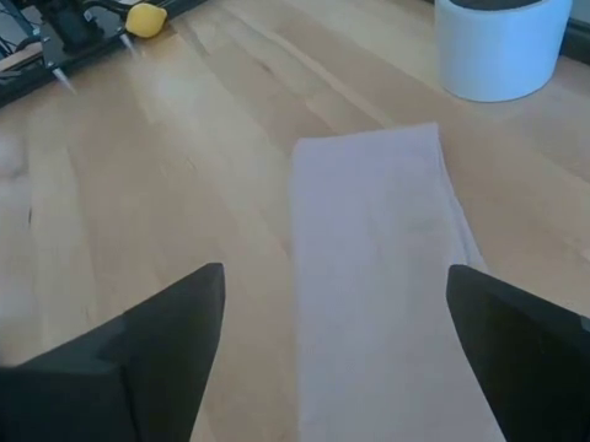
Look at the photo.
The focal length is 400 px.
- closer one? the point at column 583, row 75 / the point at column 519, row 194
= point at column 519, row 194
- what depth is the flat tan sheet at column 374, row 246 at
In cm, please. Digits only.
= 25.8
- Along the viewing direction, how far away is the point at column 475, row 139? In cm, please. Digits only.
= 29.7
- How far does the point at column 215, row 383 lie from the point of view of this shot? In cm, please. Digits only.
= 24.0
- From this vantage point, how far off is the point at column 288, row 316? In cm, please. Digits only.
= 25.3
